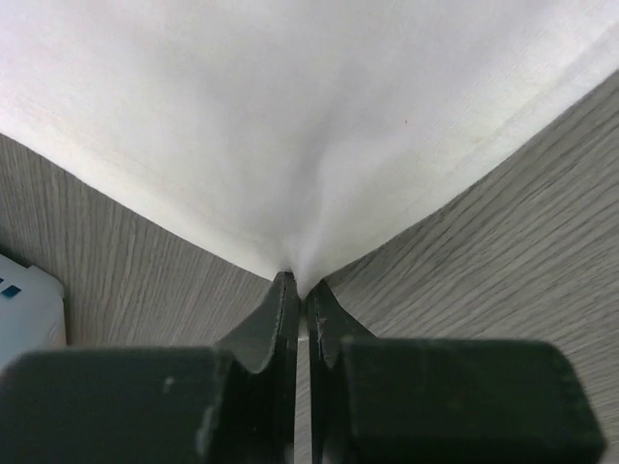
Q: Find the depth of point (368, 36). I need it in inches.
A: 3.5
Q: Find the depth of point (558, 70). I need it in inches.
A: 3.2
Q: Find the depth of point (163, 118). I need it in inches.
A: 4.9
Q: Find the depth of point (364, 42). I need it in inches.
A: 3.6
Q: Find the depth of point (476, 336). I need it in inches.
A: 5.6
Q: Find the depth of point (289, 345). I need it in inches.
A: 3.3
